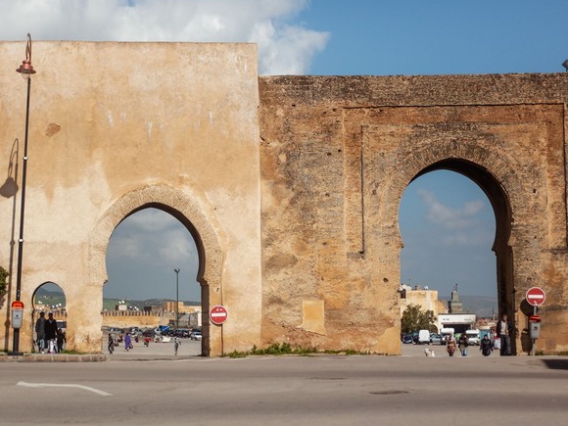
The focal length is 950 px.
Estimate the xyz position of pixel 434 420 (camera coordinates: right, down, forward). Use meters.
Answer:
(1.53, 2.12, 9.70)

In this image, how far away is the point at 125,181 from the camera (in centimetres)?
2373

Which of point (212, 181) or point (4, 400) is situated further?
point (212, 181)

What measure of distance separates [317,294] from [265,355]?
199 centimetres

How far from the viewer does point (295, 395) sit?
12.2 m

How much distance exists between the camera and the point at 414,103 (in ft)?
79.8

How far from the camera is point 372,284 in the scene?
23796mm

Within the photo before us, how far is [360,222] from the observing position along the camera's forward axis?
941 inches

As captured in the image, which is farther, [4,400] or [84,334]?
[84,334]

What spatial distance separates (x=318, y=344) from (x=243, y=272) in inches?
102

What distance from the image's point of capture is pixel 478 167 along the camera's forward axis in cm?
2464

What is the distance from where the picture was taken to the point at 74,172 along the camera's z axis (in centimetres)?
2359

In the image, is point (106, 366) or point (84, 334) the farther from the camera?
point (84, 334)

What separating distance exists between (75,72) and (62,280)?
5271mm

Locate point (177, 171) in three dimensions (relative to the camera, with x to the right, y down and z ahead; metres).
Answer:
(-2.68, -1.04, 23.88)

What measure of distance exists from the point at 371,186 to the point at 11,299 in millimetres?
9397

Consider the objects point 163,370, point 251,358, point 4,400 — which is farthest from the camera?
point 251,358

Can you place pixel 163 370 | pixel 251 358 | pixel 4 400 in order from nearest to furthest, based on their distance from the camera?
pixel 4 400, pixel 163 370, pixel 251 358

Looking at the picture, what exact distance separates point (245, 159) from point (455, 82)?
576cm

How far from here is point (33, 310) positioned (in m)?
23.2

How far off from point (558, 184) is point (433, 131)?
3438 mm

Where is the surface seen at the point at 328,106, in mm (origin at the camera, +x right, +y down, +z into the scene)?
(1136, -2723, 24188)

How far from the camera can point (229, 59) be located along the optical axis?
24.4 metres
